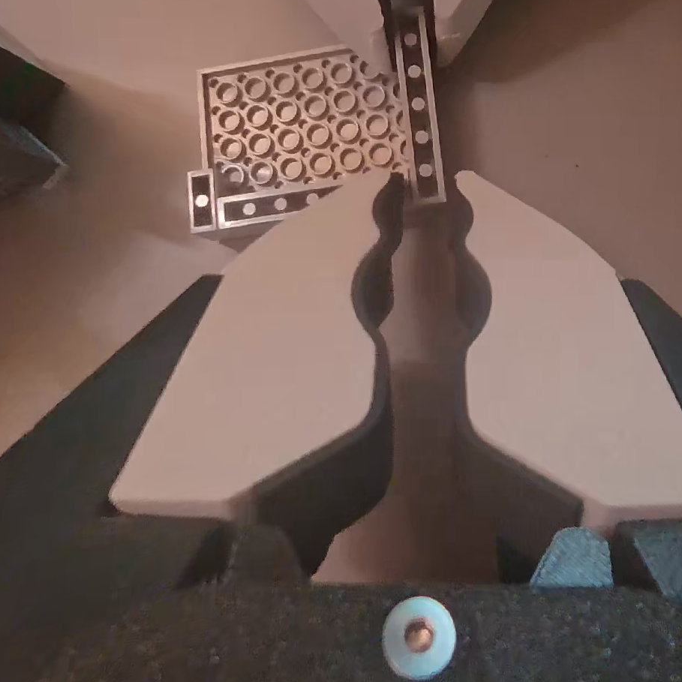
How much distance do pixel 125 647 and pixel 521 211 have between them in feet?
0.27

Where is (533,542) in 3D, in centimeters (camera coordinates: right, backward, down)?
(2.3, -7.4, 2.3)

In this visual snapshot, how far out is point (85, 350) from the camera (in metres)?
0.18

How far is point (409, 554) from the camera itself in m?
0.16

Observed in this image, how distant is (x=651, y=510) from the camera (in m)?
0.06

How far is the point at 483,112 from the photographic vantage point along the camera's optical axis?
14.8 cm

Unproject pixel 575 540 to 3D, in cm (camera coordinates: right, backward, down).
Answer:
(2.3, -6.2, 1.9)

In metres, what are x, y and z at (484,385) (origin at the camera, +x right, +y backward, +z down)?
(0.019, -0.077, 0.005)

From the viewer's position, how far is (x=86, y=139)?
0.18 m

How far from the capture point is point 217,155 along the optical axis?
0.543 ft

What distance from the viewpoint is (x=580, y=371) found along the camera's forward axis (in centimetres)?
7.7

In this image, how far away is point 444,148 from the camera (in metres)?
0.15

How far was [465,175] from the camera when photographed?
11.5 cm
